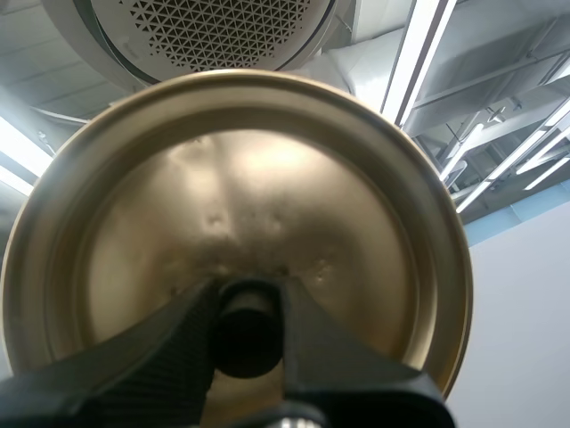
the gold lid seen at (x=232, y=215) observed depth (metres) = 0.14
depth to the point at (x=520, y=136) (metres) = 3.65
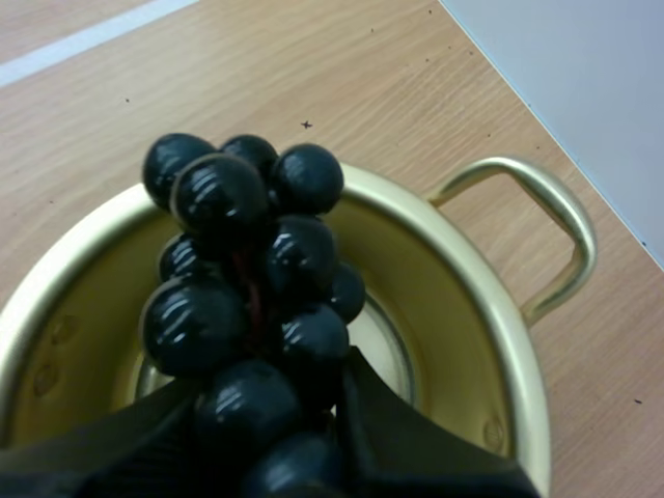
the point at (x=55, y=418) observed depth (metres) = 0.13
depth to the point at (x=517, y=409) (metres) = 0.12
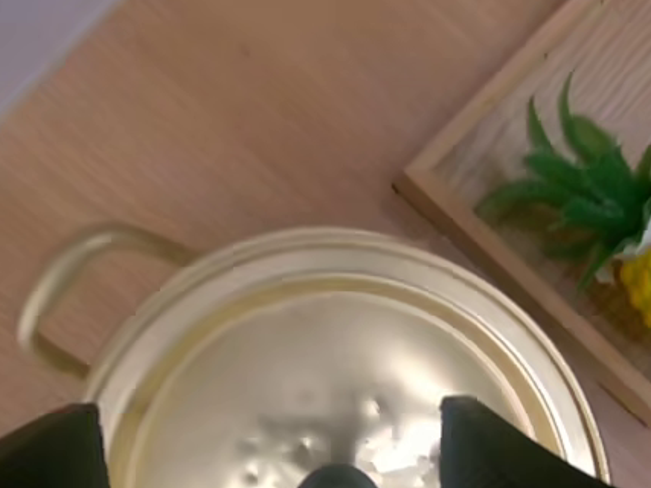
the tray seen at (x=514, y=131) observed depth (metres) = 0.26
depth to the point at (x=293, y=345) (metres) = 0.19
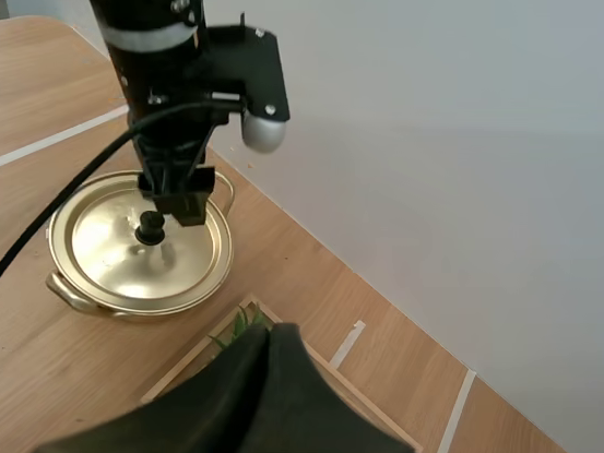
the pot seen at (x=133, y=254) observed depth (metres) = 0.41
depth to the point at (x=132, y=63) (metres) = 0.28
